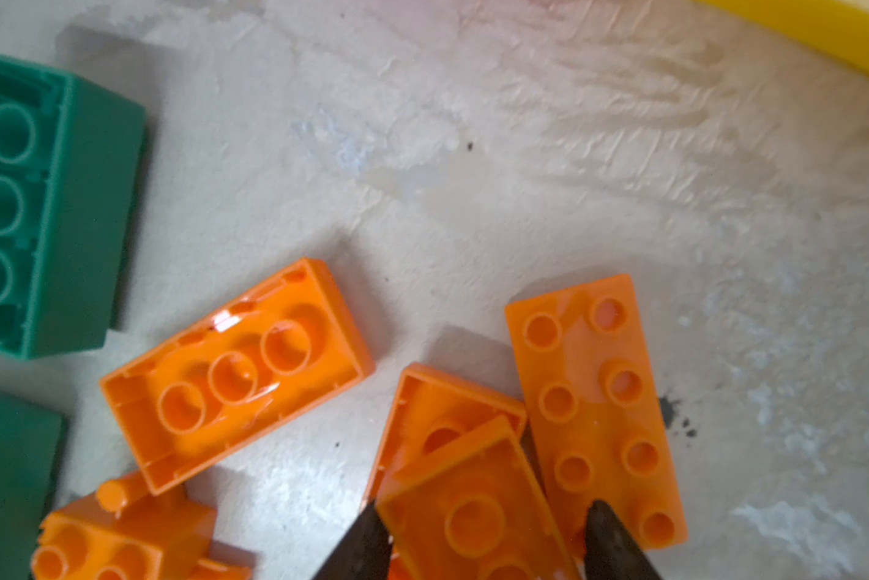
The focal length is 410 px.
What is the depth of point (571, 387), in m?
0.097
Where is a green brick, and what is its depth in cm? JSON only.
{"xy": [39, 139], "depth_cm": 9.6}
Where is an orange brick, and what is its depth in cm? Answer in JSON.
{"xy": [276, 353], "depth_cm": 10.6}
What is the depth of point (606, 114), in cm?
10.8
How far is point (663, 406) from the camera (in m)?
0.109
